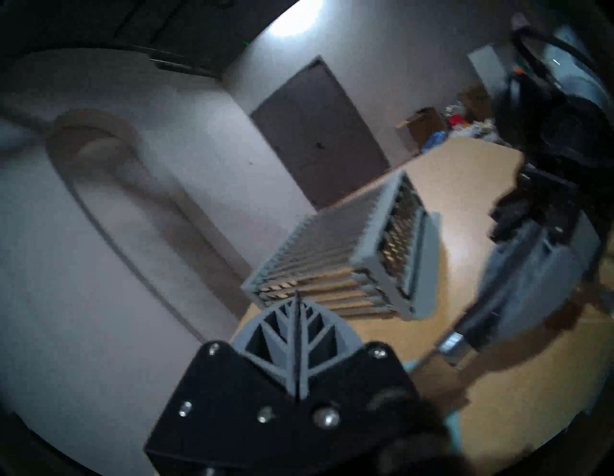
Farther one, the spot at pixel (82, 247) or the spot at pixel (199, 89)? Answer: The spot at pixel (199, 89).
How far is the spot at pixel (140, 381) from me, looking through this camera? Round it. Answer: 1.0 meters.
What is the distance between the camera and the spot at pixel (274, 171)? Round it. Answer: 3.9 meters.
Find the distance between the spot at pixel (375, 56) and the camera. Round it. Answer: 3.1 meters.
